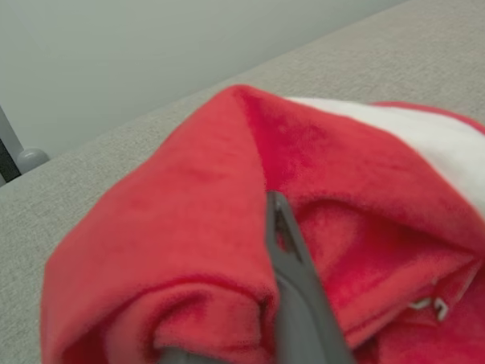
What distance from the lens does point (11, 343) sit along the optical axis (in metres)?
0.182

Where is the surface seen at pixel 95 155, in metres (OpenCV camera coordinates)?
(-0.109, -0.020, 0.296)

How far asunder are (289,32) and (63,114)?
41.7cm

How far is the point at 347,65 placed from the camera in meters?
0.338

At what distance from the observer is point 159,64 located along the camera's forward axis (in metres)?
0.595

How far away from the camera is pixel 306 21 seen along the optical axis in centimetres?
72.9

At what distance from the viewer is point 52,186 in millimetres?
280

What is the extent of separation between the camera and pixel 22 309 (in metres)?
0.195

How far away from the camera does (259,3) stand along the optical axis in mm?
648

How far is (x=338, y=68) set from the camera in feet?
1.100

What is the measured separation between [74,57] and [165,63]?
13.2 centimetres

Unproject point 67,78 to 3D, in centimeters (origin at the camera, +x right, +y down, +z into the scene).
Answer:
(-23.1, -13.5, 52.4)

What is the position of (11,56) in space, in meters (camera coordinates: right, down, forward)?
(-0.275, -0.149, 0.472)

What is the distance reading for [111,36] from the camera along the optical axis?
1.749 ft
